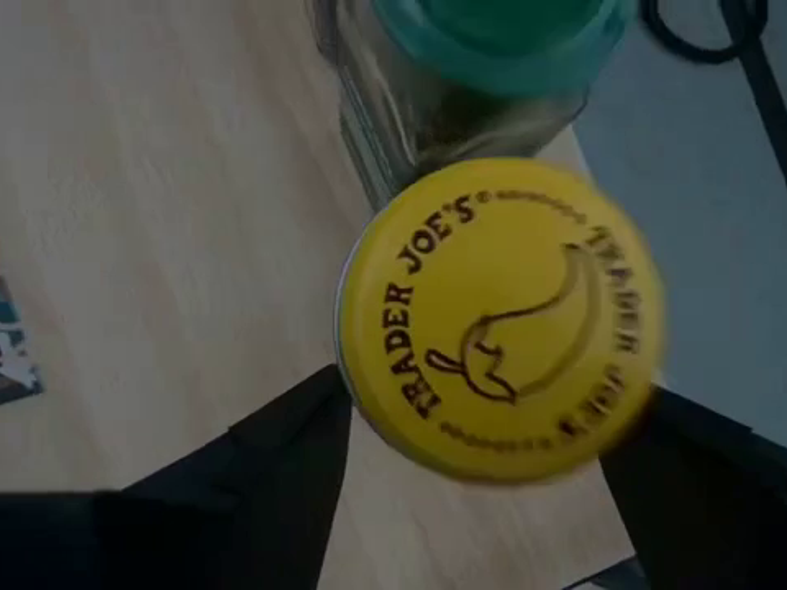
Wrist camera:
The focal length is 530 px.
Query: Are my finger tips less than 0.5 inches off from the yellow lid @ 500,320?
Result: no
